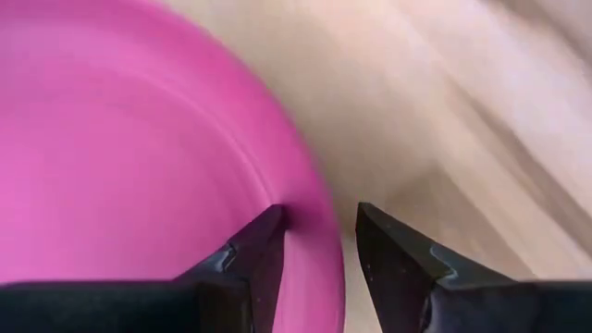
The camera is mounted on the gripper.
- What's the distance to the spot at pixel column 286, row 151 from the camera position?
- Approx. 112 mm
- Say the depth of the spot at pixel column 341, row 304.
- Approx. 115 mm
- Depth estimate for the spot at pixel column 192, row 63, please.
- Approx. 115 mm
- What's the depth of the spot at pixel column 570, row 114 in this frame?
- Approx. 101 mm
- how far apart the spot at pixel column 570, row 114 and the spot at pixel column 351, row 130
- Approx. 73 mm
